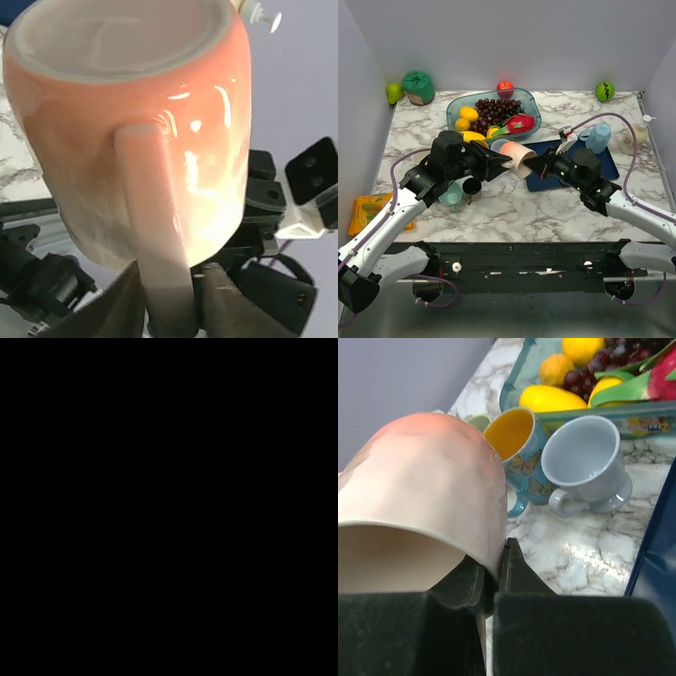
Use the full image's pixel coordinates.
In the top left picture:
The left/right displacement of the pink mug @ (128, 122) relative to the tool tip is 1.2 centimeters left.
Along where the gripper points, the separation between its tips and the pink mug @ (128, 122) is 1.3 centimeters.
